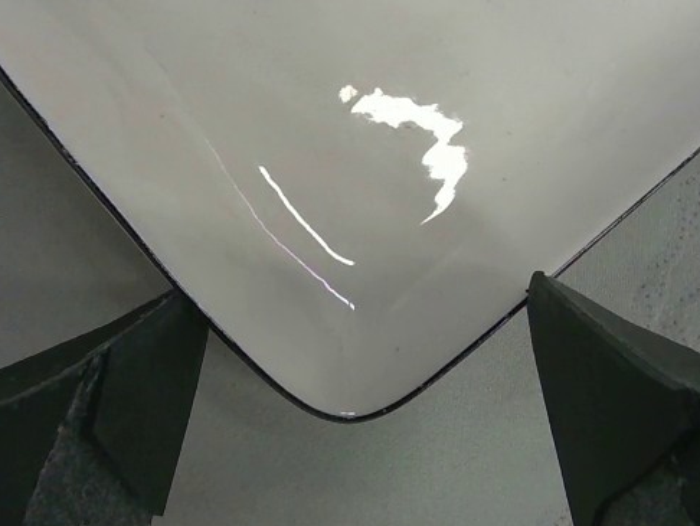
distance from camera to the glossy white plate seen at x=362, y=97?
=> Approx. 0.15 m
